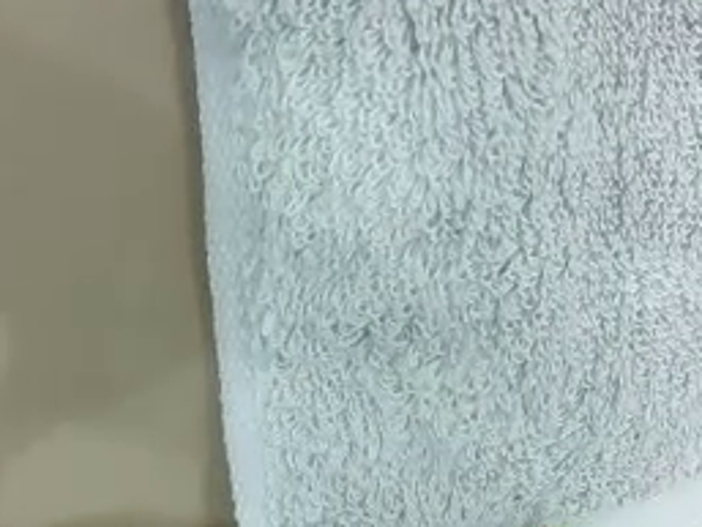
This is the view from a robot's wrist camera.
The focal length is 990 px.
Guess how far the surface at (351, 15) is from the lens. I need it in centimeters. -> About 11.6 centimeters from the camera.
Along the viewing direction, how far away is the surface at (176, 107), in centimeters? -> It's about 11.6 centimeters away.
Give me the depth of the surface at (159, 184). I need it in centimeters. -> About 11.9 centimeters.
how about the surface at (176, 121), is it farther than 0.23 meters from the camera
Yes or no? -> No.
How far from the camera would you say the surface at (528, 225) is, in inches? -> I'd say 5.2 inches.
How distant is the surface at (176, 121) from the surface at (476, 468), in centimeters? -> Looks like 6.9 centimeters.
